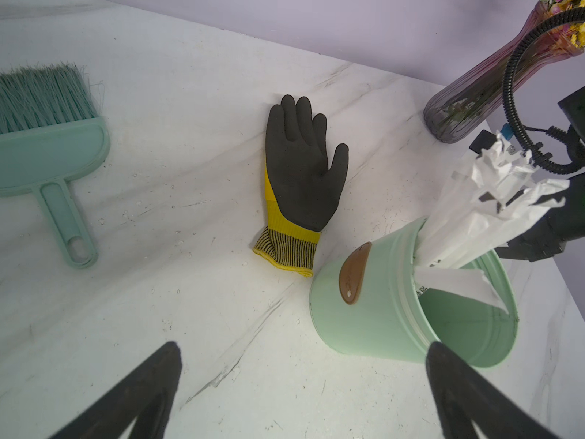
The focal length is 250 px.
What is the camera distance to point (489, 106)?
428 mm

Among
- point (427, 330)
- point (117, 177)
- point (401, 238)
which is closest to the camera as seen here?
point (427, 330)

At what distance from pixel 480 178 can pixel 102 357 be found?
0.289 metres

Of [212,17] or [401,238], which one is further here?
[212,17]

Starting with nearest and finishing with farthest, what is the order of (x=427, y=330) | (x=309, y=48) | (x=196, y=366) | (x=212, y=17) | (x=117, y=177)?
(x=427, y=330), (x=196, y=366), (x=117, y=177), (x=212, y=17), (x=309, y=48)

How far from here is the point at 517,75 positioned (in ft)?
1.246

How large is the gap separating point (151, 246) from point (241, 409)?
165 millimetres

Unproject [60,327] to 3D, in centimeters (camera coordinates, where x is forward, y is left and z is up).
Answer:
(20.7, 18.4, -8.0)

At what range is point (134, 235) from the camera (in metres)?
0.247

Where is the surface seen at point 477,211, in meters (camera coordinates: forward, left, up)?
(0.106, -0.084, 0.003)

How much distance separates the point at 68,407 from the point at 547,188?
332 mm

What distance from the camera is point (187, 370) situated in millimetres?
227

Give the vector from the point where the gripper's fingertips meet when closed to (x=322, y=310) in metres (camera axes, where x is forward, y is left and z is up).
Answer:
(0.165, -0.027, -0.041)

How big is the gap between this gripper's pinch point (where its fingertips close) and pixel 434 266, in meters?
0.097

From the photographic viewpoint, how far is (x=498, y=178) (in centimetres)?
10.8

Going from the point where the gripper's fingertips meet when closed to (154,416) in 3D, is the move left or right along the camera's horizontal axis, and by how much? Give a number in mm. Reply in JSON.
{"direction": "left", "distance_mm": 51}

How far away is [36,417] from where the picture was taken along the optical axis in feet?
0.616

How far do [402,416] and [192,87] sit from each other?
0.457 m

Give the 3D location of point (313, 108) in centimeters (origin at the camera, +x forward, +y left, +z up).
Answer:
(39.6, -3.5, 16.8)

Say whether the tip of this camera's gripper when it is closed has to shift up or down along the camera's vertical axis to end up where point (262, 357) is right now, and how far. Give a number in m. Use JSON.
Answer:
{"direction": "down", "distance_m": 0.080}

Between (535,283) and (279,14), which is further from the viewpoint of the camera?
(535,283)

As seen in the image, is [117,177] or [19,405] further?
[117,177]

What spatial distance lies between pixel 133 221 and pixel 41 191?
73mm

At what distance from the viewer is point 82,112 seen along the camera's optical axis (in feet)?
0.855

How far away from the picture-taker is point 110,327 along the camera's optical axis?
218mm

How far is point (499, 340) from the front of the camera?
17.5cm

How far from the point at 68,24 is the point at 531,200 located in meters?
0.454
